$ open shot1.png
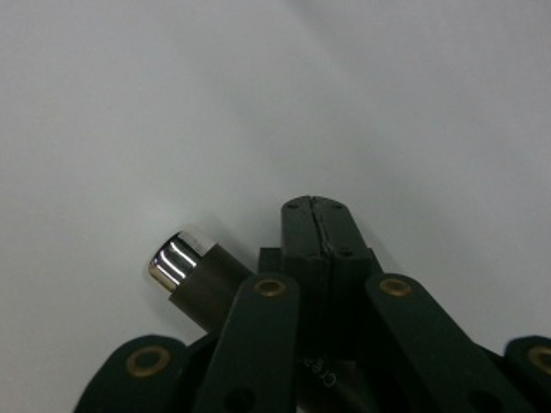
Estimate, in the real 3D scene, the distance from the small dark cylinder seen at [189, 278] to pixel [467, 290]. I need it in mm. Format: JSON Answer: {"value_mm": 85}
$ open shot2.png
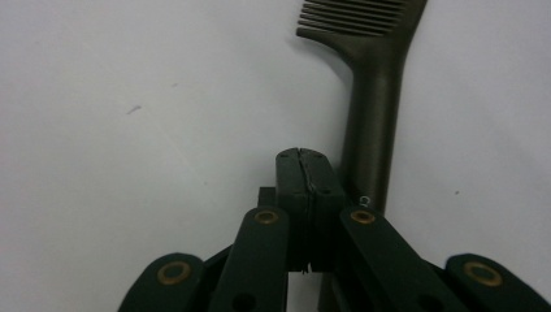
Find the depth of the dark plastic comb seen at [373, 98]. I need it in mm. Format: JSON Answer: {"value_mm": 107}
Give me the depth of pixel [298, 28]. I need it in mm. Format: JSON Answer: {"value_mm": 113}
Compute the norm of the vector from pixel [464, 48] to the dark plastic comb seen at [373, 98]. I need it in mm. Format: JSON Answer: {"value_mm": 56}
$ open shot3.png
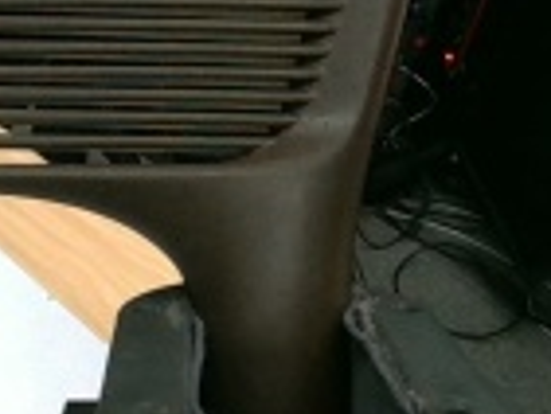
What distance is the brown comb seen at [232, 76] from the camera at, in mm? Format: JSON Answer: {"value_mm": 84}
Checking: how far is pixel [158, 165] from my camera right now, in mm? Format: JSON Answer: {"value_mm": 81}
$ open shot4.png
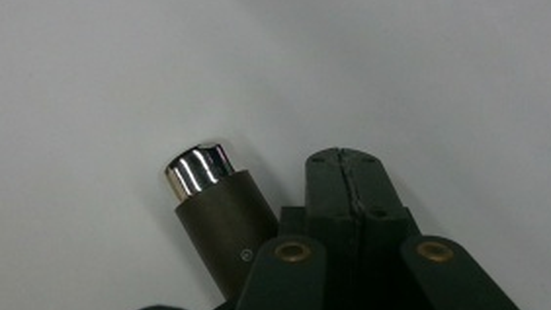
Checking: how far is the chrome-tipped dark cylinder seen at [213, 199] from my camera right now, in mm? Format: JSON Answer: {"value_mm": 87}
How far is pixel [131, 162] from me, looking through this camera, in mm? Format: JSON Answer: {"value_mm": 114}
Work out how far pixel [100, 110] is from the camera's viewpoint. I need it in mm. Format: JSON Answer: {"value_mm": 117}
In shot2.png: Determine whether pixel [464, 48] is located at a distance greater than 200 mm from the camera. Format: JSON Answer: {"value": false}
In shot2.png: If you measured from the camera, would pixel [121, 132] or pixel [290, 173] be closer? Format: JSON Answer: {"value": "pixel [290, 173]"}
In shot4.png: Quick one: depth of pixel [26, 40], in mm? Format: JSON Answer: {"value_mm": 121}
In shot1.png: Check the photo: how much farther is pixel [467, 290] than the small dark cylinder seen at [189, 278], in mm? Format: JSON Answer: {"value_mm": 25}
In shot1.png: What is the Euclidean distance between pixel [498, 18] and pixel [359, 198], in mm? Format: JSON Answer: {"value_mm": 86}
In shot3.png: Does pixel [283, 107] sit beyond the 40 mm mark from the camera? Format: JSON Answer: {"value": true}
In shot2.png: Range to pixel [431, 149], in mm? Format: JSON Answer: {"value_mm": 122}
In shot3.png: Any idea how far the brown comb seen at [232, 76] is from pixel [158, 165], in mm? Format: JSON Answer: {"value_mm": 12}
